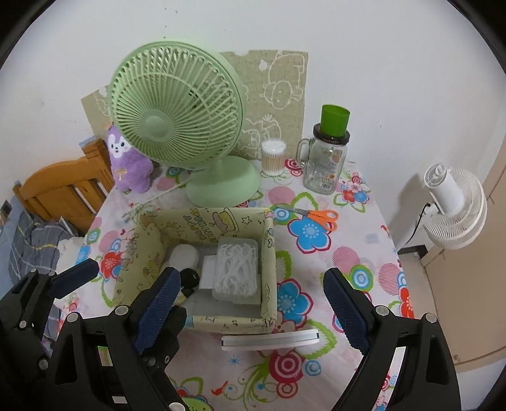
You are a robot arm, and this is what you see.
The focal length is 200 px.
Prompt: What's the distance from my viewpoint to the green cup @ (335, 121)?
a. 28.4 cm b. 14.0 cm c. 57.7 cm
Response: a.

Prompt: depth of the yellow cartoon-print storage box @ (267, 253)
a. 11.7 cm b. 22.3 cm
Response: b.

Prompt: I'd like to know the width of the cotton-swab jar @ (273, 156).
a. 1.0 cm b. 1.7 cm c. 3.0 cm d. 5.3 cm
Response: d.

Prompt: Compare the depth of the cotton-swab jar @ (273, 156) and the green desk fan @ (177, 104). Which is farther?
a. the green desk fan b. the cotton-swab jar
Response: b.

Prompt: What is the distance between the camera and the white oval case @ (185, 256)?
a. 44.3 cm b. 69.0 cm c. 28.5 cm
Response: c.

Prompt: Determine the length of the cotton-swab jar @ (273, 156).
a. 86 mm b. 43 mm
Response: a.

